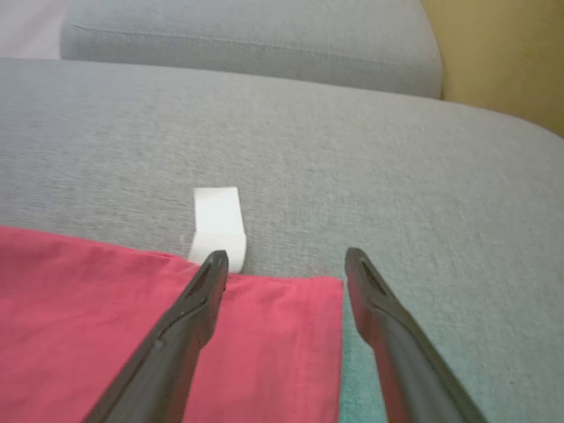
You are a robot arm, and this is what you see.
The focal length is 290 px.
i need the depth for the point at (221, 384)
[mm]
113

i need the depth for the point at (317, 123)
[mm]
236

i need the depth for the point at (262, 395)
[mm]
112

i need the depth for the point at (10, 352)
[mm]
107

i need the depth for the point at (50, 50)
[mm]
924

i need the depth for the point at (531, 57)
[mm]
339

